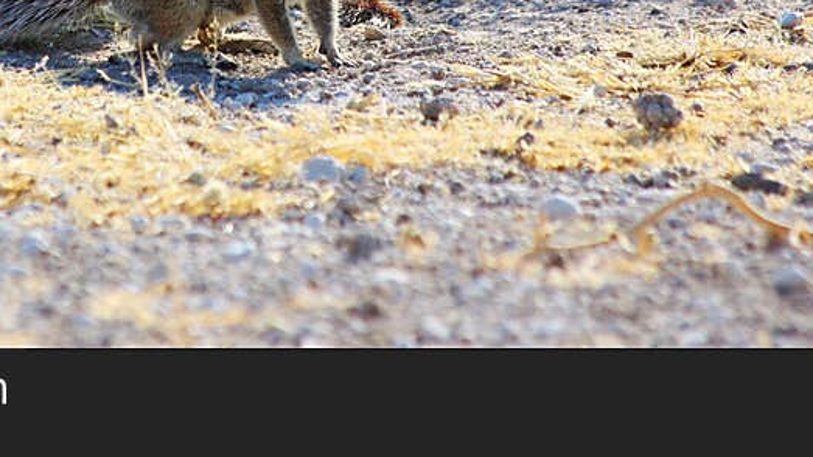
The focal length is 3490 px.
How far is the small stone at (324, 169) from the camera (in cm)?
1004.7
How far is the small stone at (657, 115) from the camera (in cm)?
1068.7
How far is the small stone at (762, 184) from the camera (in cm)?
975.0
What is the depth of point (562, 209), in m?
9.383
